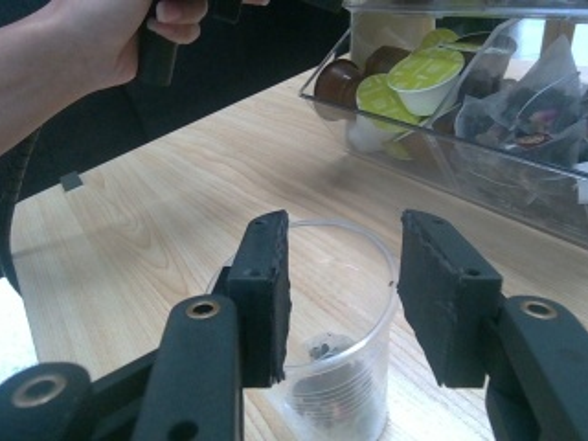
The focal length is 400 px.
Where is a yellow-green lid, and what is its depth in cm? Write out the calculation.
Location: (432, 65)
Edges: (388, 81), (461, 56)
Apparent size = sqrt((461 - 388)^2 + (81 - 56)^2) = 77 px
Real size: about 5.2 cm
Depth = focal length * real size / apparent size = 400 * 5.2 / 77 = 27.0 cm
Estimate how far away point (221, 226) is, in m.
0.340
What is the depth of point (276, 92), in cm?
58.0
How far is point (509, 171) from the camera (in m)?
0.233
